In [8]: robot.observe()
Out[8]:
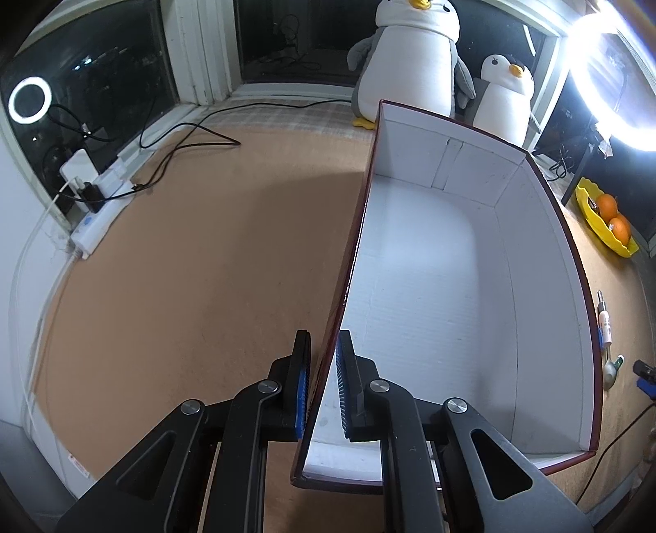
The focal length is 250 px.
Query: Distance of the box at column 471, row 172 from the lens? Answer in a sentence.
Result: The camera is 25.4 centimetres from the box at column 471, row 172.
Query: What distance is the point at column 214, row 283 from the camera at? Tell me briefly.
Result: Roughly 21.6 centimetres from the viewpoint.
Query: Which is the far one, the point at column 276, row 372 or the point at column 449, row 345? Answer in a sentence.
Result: The point at column 449, row 345 is the farther one.
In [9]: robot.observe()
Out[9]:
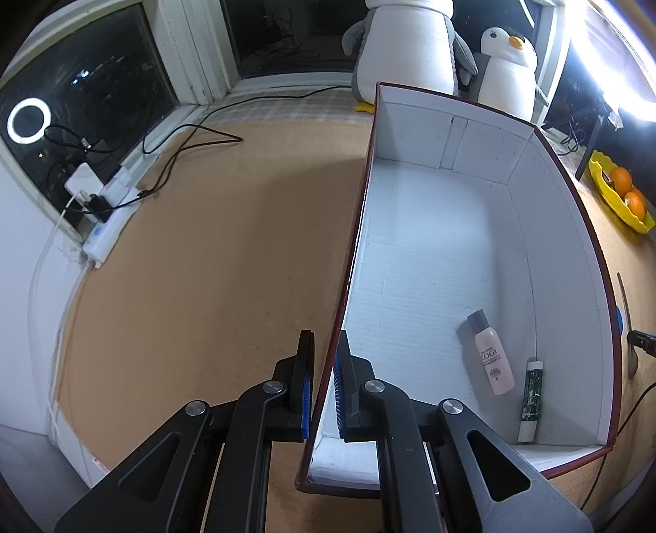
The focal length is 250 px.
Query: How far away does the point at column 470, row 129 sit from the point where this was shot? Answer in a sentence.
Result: That's 21.0 centimetres.
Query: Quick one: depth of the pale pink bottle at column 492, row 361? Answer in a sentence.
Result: The camera is 15.3 centimetres from the pale pink bottle at column 492, row 361.
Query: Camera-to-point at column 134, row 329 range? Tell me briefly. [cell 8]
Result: 18.8 centimetres from the camera.
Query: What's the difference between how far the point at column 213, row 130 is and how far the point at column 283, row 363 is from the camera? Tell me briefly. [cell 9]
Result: 26.2 centimetres behind.
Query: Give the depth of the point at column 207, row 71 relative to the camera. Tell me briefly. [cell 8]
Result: About 37.2 centimetres from the camera.
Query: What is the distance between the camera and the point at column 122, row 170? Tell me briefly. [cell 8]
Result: 26.5 centimetres from the camera.
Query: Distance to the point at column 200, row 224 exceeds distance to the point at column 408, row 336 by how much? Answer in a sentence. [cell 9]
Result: It's 7.3 centimetres deeper.
